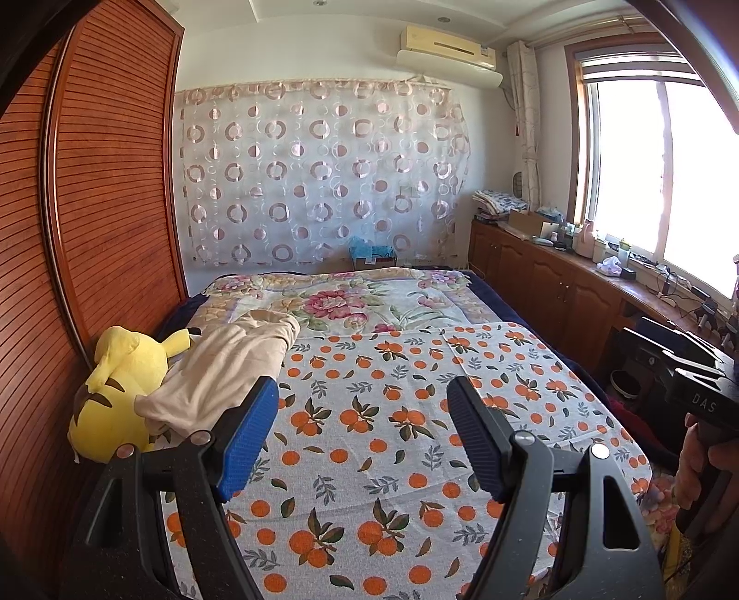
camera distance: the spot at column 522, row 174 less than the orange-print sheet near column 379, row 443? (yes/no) no
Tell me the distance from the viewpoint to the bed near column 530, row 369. 0.43 m
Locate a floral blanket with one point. column 333, row 300
